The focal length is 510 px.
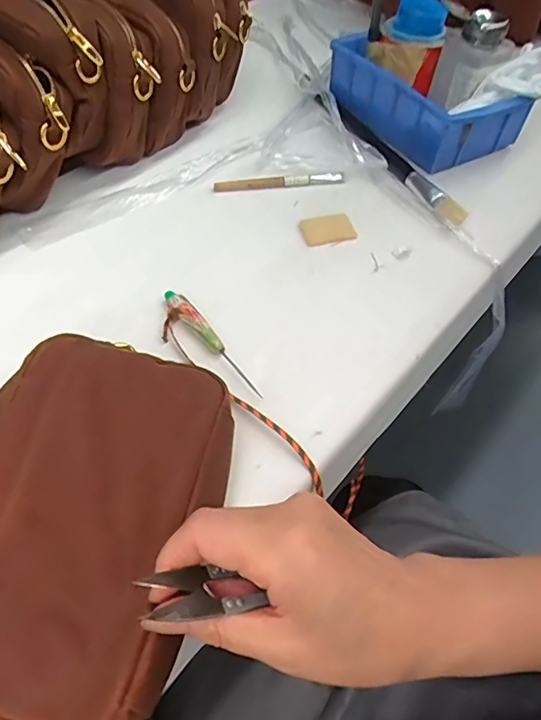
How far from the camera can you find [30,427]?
0.270 m

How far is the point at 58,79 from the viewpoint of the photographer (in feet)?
1.339

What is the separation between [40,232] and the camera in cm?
44.5

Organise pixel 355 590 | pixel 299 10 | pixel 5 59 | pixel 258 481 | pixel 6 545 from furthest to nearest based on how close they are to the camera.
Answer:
pixel 299 10, pixel 5 59, pixel 258 481, pixel 6 545, pixel 355 590

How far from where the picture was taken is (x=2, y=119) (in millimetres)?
393

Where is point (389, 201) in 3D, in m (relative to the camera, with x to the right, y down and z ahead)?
(0.112, -0.149, 0.482)

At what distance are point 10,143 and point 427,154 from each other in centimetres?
38.6

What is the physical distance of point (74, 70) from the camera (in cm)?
40.7

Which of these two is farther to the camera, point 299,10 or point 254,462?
point 299,10

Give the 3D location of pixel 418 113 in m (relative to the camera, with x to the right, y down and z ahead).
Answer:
(0.147, -0.245, 0.509)

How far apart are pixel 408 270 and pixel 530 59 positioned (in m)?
0.290

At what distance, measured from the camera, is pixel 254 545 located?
0.202m

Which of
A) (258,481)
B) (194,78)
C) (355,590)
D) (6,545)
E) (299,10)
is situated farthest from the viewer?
(299,10)

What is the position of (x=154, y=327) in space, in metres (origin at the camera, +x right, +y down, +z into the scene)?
(-0.086, -0.024, 0.379)

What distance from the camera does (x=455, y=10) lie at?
0.518m

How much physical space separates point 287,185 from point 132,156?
0.154m

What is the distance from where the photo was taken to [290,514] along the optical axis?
8.63 inches

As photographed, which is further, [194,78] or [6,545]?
[194,78]

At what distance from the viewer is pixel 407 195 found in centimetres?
48.9

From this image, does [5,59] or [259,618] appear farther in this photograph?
[5,59]

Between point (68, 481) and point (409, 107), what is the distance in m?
0.473

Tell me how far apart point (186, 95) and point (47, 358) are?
1.090 ft

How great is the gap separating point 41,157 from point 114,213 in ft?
0.247
